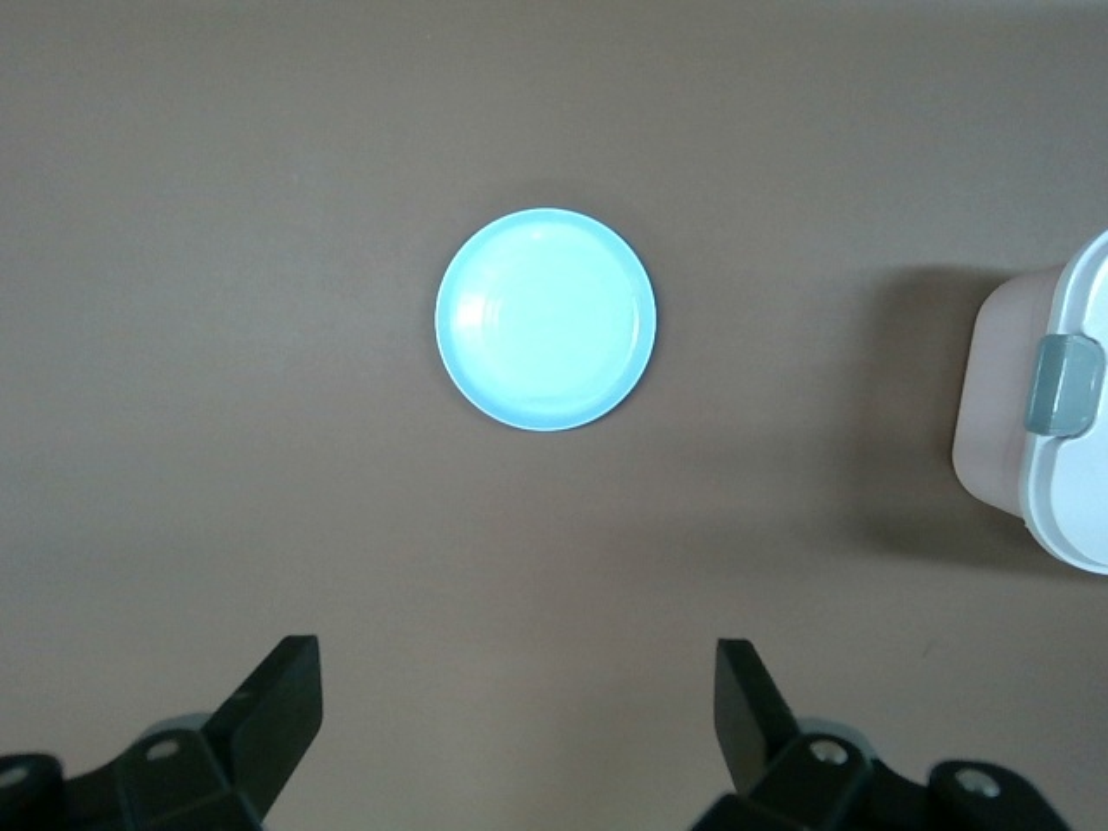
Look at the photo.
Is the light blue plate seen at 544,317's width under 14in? yes
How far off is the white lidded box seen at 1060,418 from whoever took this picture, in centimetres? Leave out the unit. 42.8
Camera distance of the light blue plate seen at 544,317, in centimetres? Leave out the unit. 57.8
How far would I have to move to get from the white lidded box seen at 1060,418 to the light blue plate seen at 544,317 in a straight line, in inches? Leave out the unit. 14.9
